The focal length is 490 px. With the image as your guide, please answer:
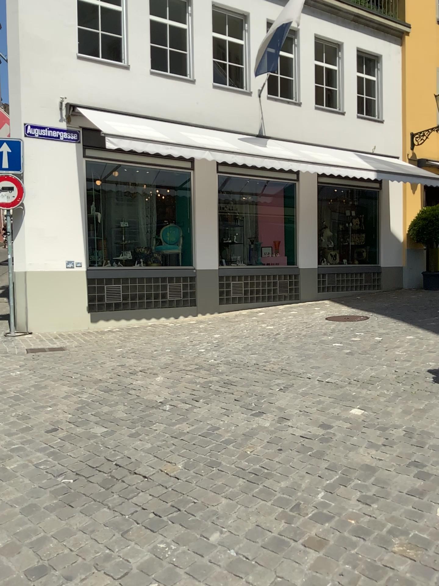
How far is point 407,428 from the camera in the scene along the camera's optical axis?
11.6ft

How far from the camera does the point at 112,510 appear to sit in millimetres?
2469

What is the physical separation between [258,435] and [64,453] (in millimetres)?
1313

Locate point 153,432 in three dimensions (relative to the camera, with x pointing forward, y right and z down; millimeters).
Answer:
(3520, -486, 1022)

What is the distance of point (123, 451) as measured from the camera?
319 cm

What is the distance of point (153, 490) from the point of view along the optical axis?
8.76 feet

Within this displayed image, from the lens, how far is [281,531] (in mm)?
2279

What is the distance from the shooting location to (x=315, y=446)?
127 inches

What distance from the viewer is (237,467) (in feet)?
9.63

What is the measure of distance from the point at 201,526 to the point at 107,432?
1.40 m

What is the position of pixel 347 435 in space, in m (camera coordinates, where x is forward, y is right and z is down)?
(3.40, 0.89, 1.00)

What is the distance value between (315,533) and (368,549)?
24 centimetres

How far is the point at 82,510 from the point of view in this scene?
8.11ft

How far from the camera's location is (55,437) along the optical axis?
3455 mm

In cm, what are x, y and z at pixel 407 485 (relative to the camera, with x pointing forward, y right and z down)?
(270, 103, 107)
